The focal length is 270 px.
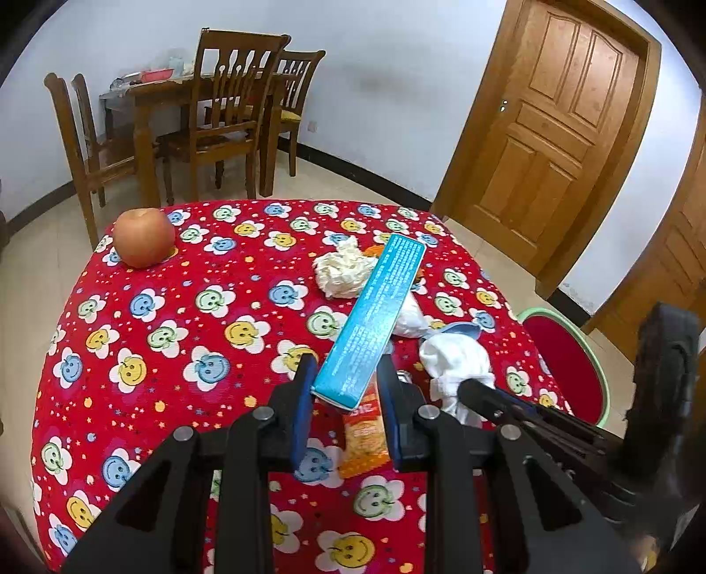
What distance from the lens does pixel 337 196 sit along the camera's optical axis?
5.498ft

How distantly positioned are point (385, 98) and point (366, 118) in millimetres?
205

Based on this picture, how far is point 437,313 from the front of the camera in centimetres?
28.5

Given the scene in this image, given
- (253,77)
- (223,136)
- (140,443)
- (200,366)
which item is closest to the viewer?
(140,443)

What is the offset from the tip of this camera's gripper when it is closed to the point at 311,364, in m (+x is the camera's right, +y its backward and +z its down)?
(-0.016, 0.021, -0.005)

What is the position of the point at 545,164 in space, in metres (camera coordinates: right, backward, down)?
(1.217, -1.223, -0.790)

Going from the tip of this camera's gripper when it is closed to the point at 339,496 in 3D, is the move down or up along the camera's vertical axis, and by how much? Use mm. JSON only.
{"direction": "down", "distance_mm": 98}

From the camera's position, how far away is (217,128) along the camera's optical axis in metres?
0.87

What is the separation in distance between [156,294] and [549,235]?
6.434 feet

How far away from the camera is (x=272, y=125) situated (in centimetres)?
118.2

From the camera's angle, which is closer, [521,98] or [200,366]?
[200,366]

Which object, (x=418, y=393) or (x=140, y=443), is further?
(x=140, y=443)

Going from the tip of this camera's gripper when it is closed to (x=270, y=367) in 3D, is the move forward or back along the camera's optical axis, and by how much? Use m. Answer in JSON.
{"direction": "forward", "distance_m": 0.072}

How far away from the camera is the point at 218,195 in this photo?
1408 mm

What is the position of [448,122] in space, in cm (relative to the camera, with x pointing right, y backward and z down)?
(58.2, -129.9, -100.3)

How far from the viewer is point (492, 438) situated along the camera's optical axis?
0.07 meters

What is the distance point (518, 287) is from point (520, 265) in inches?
12.27

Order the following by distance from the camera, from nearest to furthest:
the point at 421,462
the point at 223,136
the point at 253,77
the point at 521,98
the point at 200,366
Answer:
the point at 421,462, the point at 200,366, the point at 253,77, the point at 223,136, the point at 521,98

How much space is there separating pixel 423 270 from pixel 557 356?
0.35 metres

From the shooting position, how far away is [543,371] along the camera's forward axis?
10.06 inches

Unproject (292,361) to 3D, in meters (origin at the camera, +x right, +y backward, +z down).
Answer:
(-0.046, -0.211, 0.056)

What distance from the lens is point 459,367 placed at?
0.17 meters

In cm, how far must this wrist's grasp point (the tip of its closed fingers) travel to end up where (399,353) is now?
11.9

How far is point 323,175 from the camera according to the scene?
1.86 metres

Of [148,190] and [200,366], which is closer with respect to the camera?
[200,366]

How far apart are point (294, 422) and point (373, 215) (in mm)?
378

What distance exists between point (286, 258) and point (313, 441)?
19.6 centimetres
